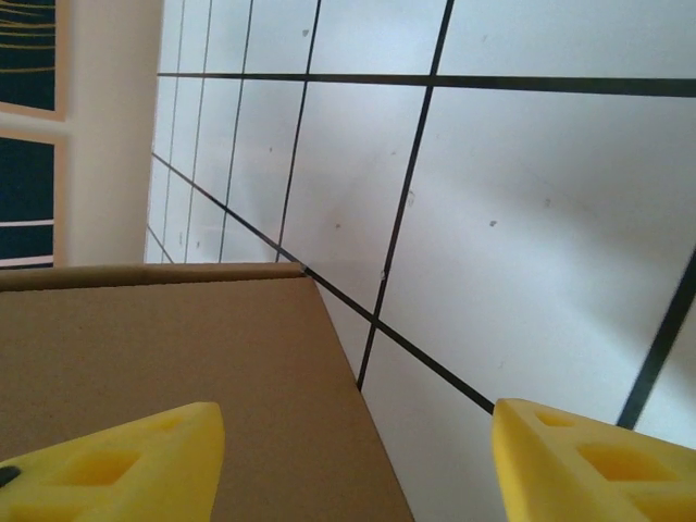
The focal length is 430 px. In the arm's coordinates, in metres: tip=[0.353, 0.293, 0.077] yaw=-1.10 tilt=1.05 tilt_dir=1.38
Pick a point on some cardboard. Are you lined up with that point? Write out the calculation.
Cardboard: at (114, 347)
Going straight down, the gripper lands at: (525, 387)
Gap right in the picture ≈ -0.108 m
Gap up in the picture ≈ 0.011 m
Picture right, in the arm's axes = (cos(yaw), sin(yaw)) = (cos(-1.10), sin(-1.10)) = (0.454, -0.891)
Picture up, in the arm's axes = (-sin(yaw), cos(yaw)) = (0.891, 0.454)
Move = gap right × picture right + gap up × picture up = -0.108 × (0.454, -0.891) + 0.011 × (0.891, 0.454) = (-0.039, 0.101) m
Target = tip + move = (0.353, 0.293) + (-0.039, 0.101) = (0.314, 0.394) m
Distance to move = √((-0.039)² + 0.101²) = 0.108 m
Lined up (within 0.02 m)? 0.108 ≥ 0.02, so no
